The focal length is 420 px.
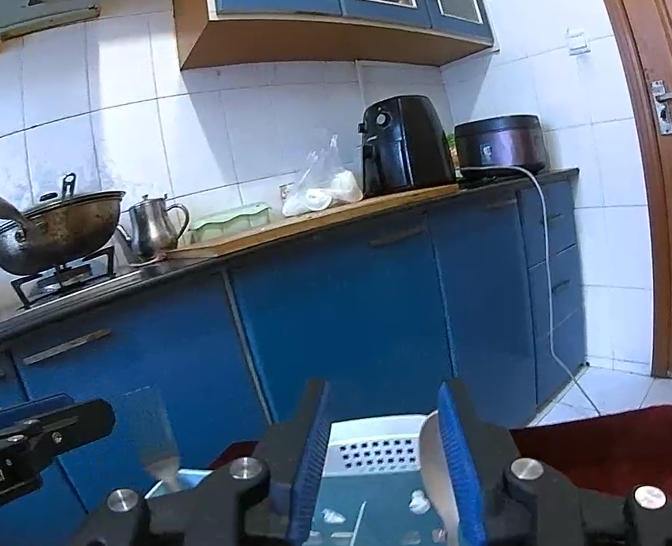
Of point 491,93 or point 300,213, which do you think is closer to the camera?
point 300,213

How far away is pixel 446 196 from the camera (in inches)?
35.55

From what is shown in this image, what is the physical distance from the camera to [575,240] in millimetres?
1324

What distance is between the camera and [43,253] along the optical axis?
0.627 metres

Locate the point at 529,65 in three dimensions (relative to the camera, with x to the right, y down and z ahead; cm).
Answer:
(69.5, -78.2, 130.0)

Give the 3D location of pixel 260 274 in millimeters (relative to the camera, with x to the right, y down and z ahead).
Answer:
(-127, 3, 698)

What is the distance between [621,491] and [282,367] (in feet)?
1.876

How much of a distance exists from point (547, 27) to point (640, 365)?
1304 millimetres

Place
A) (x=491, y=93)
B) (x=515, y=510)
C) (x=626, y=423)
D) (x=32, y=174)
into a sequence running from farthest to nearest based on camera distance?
(x=491, y=93) → (x=32, y=174) → (x=626, y=423) → (x=515, y=510)

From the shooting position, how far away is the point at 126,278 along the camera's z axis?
59.6 cm

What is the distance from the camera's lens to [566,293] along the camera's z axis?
1292 millimetres

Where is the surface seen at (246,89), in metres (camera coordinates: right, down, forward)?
(-0.285, -0.563, 1.188)

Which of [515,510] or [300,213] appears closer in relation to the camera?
[515,510]

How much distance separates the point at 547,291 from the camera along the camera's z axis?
1.214m

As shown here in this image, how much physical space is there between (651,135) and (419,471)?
4.491 ft

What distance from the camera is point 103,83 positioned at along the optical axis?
95.1 centimetres

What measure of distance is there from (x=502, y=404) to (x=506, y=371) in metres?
0.103

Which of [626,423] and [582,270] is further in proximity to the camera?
[582,270]

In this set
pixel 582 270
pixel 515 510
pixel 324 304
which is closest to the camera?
pixel 515 510

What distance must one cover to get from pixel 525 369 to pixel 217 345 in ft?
3.068

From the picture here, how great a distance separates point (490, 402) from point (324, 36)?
45.54 inches

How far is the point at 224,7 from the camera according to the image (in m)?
0.821

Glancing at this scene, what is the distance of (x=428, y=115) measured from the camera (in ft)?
3.713
